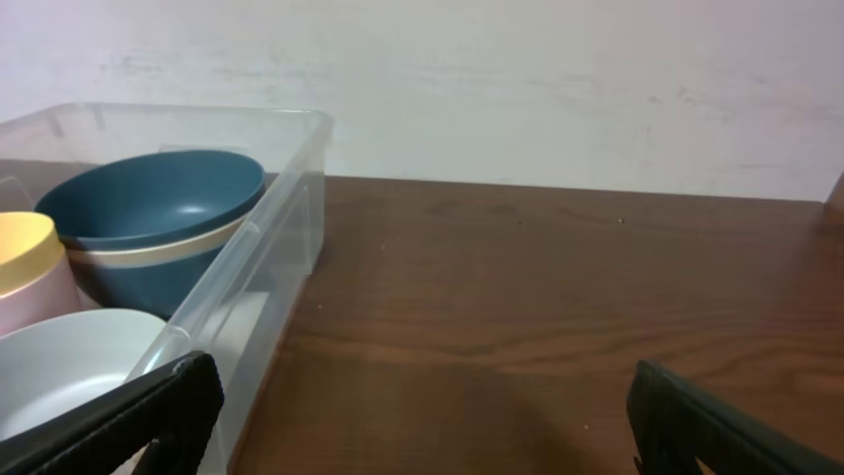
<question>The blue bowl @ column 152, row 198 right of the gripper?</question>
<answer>No.</answer>
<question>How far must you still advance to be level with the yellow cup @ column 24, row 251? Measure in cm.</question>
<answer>13.8 centimeters.</answer>
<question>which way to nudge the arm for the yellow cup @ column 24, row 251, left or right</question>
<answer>Left.</answer>
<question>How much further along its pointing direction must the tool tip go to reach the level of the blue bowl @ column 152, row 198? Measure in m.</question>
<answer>0.298 meters.</answer>
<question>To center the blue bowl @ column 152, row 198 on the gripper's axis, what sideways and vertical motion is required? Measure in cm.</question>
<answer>Left 24.8 centimeters, down 6.1 centimeters.</answer>
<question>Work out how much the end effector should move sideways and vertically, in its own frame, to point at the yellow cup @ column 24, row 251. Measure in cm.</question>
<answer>Left 22.1 centimeters, down 3.5 centimeters.</answer>
